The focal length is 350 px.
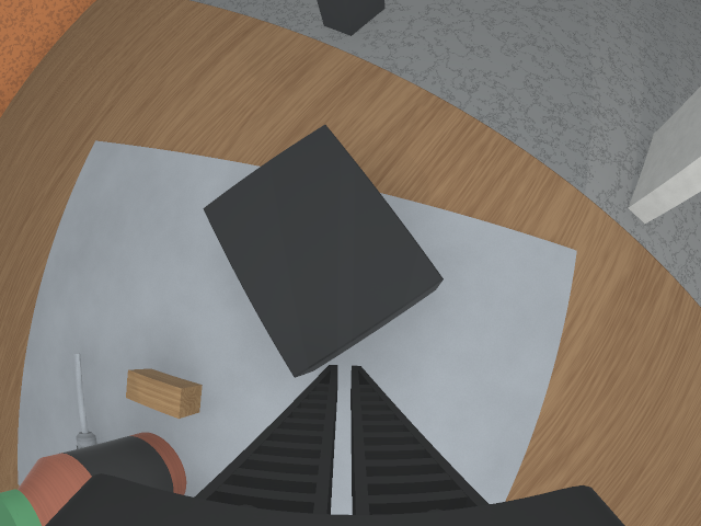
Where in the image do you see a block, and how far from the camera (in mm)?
[163,392], 166 mm

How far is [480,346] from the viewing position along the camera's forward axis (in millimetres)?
170

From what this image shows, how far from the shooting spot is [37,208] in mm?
249

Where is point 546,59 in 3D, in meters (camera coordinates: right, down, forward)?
(0.880, -0.914, 1.212)

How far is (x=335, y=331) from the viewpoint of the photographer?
0.483 ft

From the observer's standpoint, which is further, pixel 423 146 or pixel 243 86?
pixel 243 86

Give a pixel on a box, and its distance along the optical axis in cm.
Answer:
[319, 251], 15.6 cm

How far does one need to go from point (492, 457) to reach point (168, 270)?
0.22 meters

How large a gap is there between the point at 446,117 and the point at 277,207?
0.401 ft

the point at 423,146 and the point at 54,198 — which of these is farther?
the point at 54,198

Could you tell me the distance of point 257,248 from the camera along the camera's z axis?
0.16 meters

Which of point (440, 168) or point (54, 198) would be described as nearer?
point (440, 168)

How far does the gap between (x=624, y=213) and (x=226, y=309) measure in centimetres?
141.1

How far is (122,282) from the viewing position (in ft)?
0.69

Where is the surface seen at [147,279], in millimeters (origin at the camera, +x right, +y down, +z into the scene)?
(-137, 11, 207)

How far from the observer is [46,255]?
0.23 meters

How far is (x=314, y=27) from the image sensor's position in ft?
4.64

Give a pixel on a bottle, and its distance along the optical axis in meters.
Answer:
(78, 466), 0.111 meters

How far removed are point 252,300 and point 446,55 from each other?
1.51m

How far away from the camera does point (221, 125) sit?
226 millimetres
